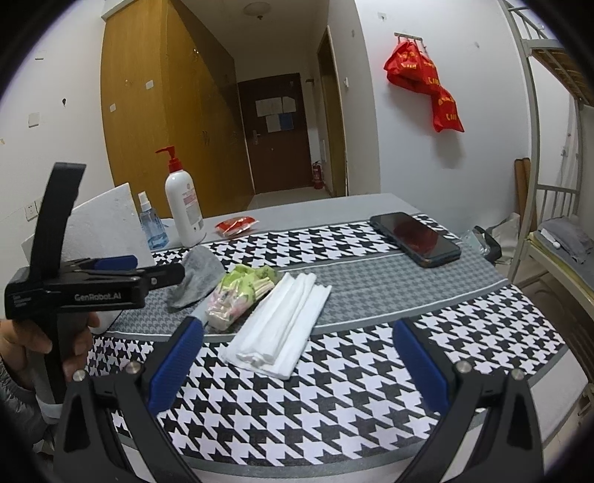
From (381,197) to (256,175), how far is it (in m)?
3.55

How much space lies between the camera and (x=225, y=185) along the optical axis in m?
2.35

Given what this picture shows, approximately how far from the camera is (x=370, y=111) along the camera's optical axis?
111.8 cm

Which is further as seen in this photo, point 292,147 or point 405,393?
point 292,147

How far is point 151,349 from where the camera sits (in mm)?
191

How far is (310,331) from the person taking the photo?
194 millimetres

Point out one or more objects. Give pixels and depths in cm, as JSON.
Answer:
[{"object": "small blue spray bottle", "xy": [150, 227], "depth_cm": 41.8}]

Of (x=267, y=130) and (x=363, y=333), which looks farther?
(x=267, y=130)

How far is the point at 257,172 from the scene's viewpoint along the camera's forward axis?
12.158 feet

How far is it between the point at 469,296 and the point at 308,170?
382.0 cm

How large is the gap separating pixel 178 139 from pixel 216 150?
86.9 cm

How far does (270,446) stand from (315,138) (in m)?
3.93

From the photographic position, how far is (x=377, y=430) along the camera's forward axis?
0.359 ft

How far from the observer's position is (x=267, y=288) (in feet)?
0.80

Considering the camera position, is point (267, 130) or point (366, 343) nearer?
point (366, 343)

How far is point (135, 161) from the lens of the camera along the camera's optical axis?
119.2cm

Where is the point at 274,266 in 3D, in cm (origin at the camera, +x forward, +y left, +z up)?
(30.7, 3.1, -1.8)

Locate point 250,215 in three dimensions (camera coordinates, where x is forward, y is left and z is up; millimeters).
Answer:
(513, 108, 86)
